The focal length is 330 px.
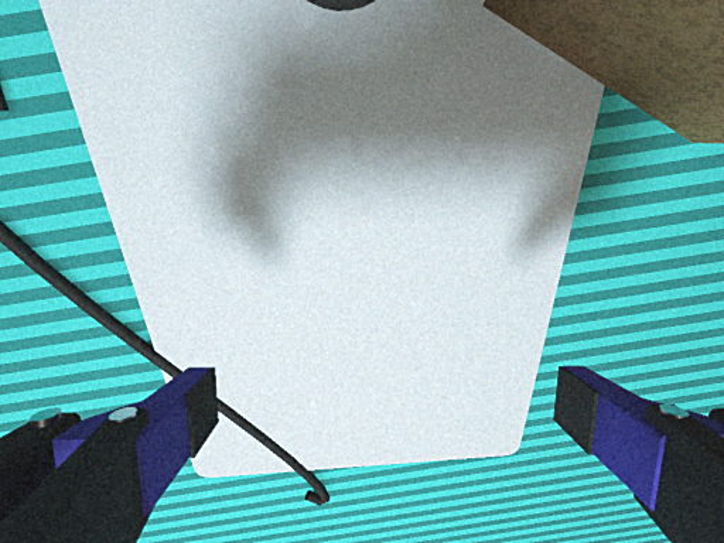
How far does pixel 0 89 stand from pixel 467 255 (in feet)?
0.629

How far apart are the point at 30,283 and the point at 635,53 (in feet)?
0.823

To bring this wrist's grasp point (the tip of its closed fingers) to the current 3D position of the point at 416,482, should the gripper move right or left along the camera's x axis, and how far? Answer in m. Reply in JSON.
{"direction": "right", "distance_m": 0.029}

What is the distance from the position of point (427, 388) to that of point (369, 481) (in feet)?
0.282

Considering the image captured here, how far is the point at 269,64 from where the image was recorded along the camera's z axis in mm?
120

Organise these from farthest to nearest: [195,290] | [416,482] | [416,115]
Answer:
[416,482] → [195,290] → [416,115]

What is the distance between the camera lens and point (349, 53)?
12.0cm

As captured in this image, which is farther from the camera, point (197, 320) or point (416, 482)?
point (416, 482)

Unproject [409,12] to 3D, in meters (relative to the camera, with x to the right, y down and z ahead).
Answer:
(0.017, -0.092, 0.116)

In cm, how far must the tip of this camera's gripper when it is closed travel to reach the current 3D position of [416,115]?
10.4

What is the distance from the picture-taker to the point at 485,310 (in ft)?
0.548

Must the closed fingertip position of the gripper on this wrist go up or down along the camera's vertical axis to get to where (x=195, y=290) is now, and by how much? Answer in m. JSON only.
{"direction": "up", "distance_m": 0.027}

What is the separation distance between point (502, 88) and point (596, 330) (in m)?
0.137

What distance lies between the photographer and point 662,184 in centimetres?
15.0

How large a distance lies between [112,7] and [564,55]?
160 millimetres

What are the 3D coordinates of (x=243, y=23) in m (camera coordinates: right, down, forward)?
(-0.041, -0.086, 0.115)

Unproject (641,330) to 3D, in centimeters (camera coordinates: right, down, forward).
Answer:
(15.4, 3.2, 18.2)

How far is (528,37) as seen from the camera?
121mm

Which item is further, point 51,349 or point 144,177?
point 51,349

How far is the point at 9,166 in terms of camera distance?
0.130 m

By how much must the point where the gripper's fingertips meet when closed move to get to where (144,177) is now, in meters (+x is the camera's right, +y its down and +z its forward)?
(-0.095, -0.074, 0.036)

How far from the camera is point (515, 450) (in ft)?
0.690

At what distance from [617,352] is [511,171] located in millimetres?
129

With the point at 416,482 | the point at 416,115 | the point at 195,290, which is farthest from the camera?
the point at 416,482

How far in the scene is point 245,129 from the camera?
0.128 metres

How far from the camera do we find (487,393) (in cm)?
19.0
